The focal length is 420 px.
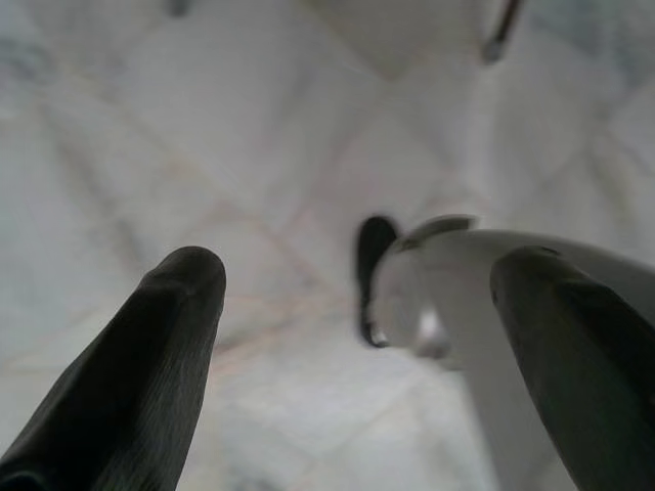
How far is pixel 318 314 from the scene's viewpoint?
58.6 centimetres

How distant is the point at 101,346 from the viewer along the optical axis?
0.063m

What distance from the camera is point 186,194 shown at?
56.9 centimetres

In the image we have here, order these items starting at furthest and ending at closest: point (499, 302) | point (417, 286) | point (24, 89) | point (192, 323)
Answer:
point (24, 89), point (417, 286), point (499, 302), point (192, 323)

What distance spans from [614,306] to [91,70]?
0.652 meters

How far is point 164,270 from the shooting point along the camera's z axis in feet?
0.277

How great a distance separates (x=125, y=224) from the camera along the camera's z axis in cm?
57.1

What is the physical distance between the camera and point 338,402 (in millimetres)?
595

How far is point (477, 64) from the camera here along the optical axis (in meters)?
0.562

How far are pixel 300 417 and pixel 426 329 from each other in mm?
414

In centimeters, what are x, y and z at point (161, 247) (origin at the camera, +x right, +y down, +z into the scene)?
(-23.8, 0.6, 57.5)

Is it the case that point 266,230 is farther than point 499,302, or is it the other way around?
point 266,230

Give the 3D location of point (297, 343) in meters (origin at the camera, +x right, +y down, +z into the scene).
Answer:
(-0.049, 0.143, 0.587)

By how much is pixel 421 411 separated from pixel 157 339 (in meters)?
0.604

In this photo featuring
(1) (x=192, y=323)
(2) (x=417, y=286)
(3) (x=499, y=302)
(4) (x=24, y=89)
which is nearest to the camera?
(1) (x=192, y=323)

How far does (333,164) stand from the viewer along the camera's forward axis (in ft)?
1.873

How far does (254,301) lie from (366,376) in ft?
0.636

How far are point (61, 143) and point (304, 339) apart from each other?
16.79 inches

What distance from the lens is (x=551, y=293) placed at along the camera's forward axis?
7.9 cm

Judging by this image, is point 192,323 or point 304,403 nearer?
point 192,323

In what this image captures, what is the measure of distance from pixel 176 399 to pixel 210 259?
1.33 inches

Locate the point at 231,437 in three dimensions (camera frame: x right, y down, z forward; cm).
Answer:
(-14.4, 28.2, 59.4)

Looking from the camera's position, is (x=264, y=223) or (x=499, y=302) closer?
(x=499, y=302)
